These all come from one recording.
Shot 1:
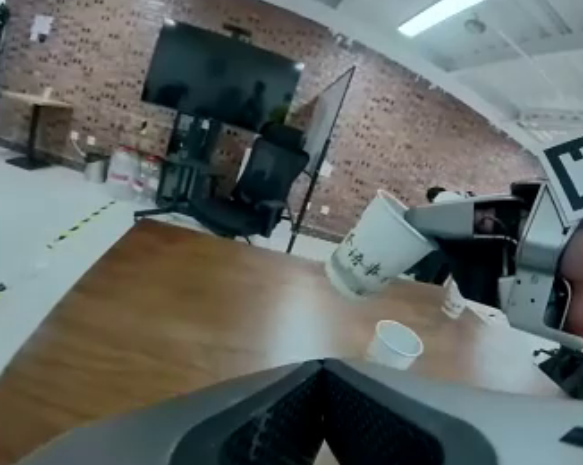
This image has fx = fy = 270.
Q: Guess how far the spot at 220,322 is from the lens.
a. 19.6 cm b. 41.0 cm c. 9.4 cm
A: b
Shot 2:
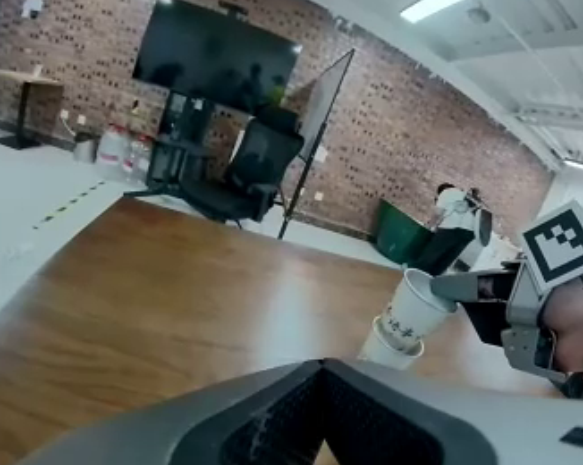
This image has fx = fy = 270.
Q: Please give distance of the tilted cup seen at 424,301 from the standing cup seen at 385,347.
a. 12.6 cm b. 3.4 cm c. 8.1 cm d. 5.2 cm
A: c
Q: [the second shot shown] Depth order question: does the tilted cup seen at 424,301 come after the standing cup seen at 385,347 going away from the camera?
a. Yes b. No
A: b
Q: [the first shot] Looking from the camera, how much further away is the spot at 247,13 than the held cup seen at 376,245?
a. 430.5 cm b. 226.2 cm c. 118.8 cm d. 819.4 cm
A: b
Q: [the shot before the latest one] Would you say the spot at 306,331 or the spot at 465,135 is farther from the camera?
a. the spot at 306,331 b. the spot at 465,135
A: b
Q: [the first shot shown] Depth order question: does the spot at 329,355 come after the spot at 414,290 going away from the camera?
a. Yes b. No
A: b
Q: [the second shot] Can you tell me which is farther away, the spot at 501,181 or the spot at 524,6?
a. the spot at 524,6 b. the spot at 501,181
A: b
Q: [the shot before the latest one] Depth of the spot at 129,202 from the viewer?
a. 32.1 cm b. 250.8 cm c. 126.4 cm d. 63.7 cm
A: b
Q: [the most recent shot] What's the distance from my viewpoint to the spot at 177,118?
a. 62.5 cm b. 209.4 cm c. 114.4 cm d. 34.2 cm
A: b
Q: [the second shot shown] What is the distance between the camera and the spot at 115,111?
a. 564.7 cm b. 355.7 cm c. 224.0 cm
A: c
